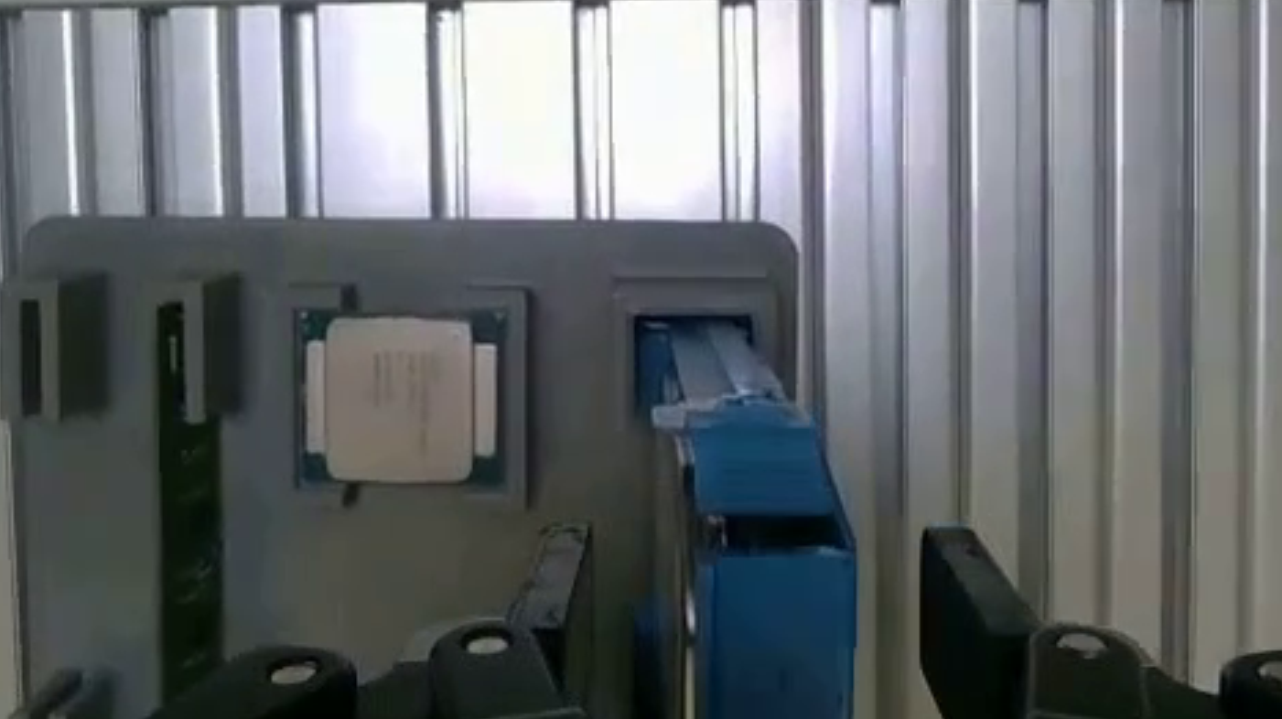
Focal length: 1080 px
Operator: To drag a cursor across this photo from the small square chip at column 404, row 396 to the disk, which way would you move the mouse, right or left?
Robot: Right.
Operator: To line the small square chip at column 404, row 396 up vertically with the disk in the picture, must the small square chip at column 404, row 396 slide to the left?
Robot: No.
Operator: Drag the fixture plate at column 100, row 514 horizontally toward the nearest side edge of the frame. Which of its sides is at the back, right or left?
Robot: Right.
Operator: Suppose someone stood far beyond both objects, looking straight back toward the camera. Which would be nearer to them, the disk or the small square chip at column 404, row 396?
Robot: The small square chip.
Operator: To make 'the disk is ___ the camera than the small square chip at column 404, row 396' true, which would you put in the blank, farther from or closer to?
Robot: Closer to.
